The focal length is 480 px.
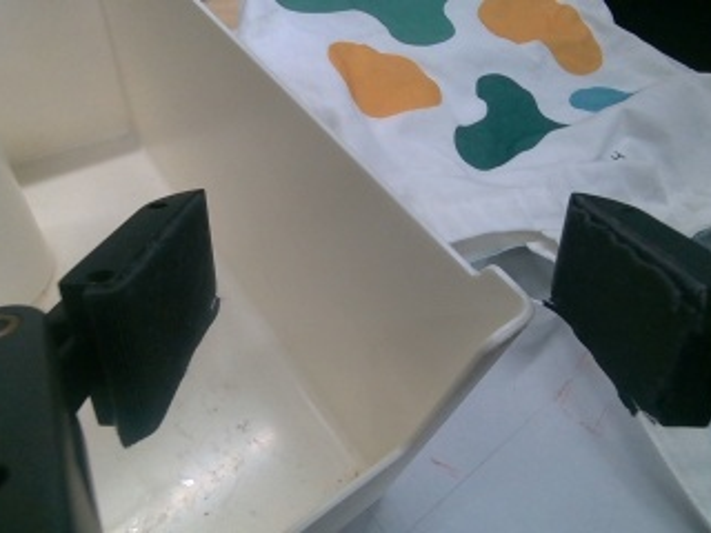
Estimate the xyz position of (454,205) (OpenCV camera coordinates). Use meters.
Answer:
(0.054, -0.033, 0.265)

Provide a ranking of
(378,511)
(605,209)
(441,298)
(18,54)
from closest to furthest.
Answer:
(605,209) → (441,298) → (378,511) → (18,54)

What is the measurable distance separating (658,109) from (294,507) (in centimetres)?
36.9

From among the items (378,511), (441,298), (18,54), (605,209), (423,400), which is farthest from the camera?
(18,54)

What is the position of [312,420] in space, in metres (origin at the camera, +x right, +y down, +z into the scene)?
(-0.020, 0.072, 0.223)

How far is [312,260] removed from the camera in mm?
179

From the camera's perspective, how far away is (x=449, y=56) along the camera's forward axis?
393mm

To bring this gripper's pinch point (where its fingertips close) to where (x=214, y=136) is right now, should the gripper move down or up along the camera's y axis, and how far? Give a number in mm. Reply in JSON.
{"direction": "up", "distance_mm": 52}

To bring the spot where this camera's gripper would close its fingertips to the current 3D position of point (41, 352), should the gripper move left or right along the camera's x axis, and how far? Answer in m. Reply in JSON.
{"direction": "left", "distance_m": 0.047}

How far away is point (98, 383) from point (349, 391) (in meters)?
0.131

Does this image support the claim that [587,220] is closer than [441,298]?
Yes

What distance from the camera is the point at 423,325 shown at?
136mm

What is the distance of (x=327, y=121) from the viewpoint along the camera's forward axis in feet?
0.952

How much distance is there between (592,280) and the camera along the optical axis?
93 mm

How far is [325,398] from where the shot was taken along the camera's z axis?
0.223 meters

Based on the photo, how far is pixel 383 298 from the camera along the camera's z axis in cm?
14.8

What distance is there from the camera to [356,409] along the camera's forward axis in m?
0.200

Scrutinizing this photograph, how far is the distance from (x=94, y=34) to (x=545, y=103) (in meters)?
0.335

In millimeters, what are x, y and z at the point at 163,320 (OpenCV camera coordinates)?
(-34, 10, 85)

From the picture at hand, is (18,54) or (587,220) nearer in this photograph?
(587,220)

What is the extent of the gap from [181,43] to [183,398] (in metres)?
0.155

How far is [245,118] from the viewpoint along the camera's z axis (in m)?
0.178

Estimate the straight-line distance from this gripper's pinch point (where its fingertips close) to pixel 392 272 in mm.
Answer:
32

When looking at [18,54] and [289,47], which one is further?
[289,47]

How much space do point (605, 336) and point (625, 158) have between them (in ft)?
0.940

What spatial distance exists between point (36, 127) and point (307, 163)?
22.2 cm

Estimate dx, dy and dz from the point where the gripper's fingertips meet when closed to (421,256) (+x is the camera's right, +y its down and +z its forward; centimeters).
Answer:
(1.3, 0.2, 1.7)
